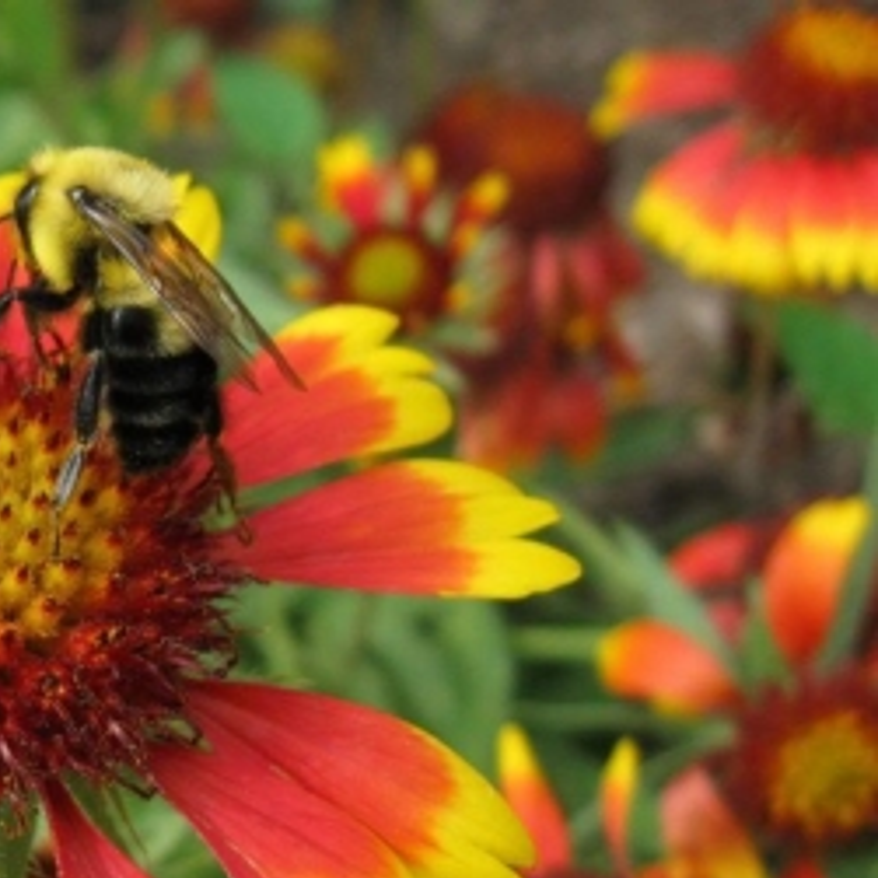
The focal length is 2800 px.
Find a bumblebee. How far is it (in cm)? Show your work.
Location: (131, 309)
Edge pixels: (64, 152), (229, 494)
Span in pixels = sqrt((229 - 64)^2 + (494 - 152)^2) = 380 px
Real span ≈ 2.0 cm
Depth = focal length * real span / span in pixels = 2800 * 2.0 / 380 = 14.7 cm
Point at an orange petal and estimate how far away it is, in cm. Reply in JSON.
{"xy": [344, 830], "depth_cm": 13.5}
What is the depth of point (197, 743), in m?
0.141
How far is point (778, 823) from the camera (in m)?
0.177
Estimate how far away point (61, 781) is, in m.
0.140
